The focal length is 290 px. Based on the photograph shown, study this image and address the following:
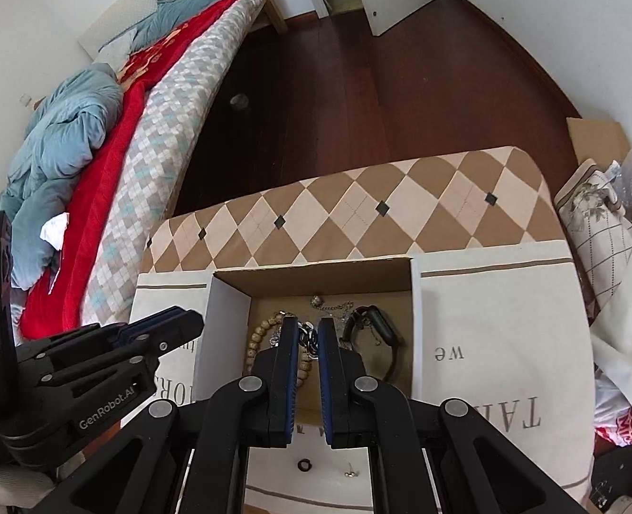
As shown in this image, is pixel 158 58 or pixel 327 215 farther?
pixel 158 58

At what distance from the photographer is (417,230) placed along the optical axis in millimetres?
282

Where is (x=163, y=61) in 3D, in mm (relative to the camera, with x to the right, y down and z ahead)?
(-559, -720, 792)

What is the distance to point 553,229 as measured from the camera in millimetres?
227

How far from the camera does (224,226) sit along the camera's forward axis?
37.2cm

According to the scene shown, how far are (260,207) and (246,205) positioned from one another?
0.079ft

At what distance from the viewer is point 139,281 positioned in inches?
15.57

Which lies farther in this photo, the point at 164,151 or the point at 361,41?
the point at 361,41

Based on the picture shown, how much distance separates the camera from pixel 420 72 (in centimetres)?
100.8

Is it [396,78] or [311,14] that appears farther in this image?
[311,14]

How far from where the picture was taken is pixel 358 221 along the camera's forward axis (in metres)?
0.308

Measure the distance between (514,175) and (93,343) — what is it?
0.414 m

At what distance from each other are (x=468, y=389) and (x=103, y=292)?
1.742 feet

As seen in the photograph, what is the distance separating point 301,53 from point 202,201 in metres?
1.031

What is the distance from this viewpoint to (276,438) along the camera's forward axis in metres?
0.066

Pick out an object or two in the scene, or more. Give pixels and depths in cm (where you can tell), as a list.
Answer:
- silver chain [308, 337]
- small gold earring [350, 472]: 21.1 cm
- bed [157, 128]: 56.4 cm
- box [224, 318]: 26.6 cm
- black ring [305, 465]
- wooden bead bracelet [259, 337]

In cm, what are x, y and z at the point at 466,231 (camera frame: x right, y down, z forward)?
(15.0, -2.5, 26.3)

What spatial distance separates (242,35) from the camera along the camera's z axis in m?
0.902
